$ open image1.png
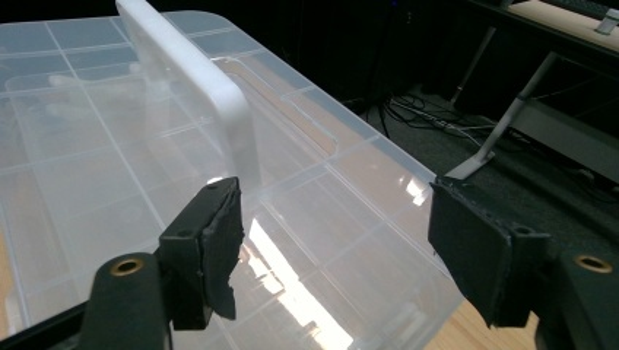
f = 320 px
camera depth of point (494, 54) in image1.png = 1.70 m.
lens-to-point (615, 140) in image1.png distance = 1.22 m.
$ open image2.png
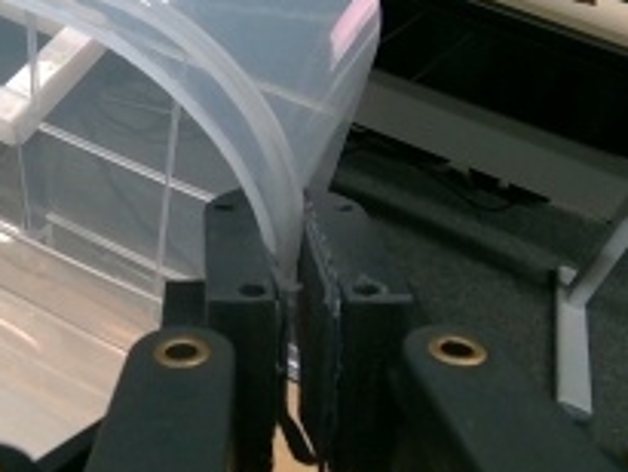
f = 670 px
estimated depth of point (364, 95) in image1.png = 1.65 m.
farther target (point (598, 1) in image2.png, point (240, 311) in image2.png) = Point (598, 1) in image2.png.
